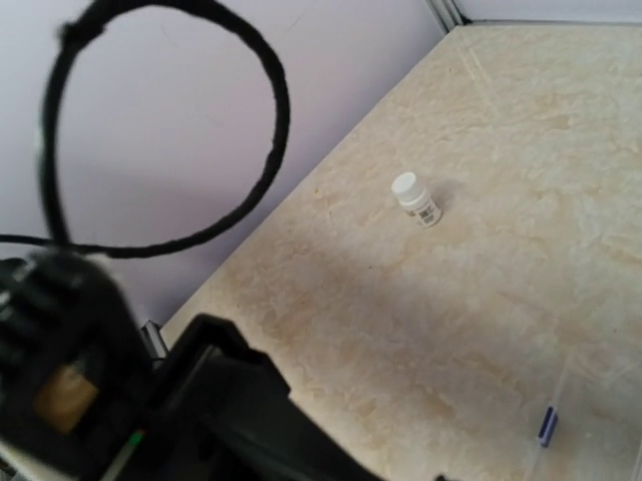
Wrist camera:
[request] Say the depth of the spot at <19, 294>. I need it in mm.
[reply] 75
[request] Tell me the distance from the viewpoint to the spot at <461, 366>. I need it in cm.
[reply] 41.4
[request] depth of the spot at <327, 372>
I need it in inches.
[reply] 19.6
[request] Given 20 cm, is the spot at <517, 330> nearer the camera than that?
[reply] nope
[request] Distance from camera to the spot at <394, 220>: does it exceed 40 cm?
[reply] yep
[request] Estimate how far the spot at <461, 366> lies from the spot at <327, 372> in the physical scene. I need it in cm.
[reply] 14.1
